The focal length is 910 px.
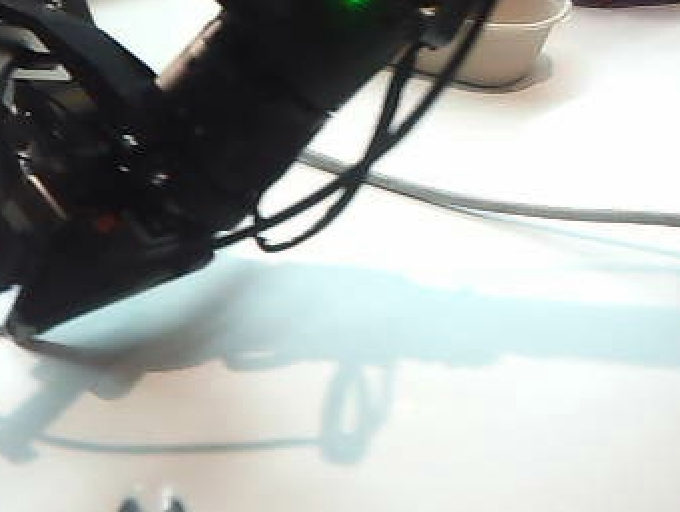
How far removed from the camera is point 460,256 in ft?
1.47

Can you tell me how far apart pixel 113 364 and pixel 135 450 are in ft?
0.16

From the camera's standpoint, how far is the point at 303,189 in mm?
490

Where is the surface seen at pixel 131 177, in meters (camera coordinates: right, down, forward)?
(-0.074, -0.028, 0.318)

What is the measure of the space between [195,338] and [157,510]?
0.29 meters

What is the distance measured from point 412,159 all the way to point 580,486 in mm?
245

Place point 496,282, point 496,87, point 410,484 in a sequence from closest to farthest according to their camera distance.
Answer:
point 410,484
point 496,282
point 496,87

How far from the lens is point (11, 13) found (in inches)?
13.02

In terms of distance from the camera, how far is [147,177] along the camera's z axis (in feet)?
1.04

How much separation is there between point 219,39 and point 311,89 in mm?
39

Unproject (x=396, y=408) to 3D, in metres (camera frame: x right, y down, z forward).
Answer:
(0.020, 0.057, 0.352)

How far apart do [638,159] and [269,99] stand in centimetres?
31.4

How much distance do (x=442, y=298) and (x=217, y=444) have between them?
0.442 ft

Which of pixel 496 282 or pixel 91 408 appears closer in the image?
pixel 91 408

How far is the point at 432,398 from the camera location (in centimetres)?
35.8

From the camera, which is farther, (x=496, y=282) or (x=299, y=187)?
(x=299, y=187)

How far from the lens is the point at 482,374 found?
374mm

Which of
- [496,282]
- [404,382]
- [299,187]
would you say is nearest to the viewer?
[404,382]

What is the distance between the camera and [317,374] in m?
0.36

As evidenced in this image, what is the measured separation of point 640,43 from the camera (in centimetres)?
73.5

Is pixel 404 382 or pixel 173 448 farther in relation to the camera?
pixel 404 382

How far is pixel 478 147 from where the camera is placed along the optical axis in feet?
1.80

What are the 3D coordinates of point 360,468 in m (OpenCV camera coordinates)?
(0.006, 0.073, 0.324)
